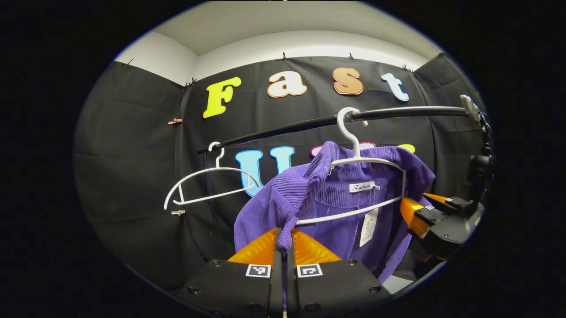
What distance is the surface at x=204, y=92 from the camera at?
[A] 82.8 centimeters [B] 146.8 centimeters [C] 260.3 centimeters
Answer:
A
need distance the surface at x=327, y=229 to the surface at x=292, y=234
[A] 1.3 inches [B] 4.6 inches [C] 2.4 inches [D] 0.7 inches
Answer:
B
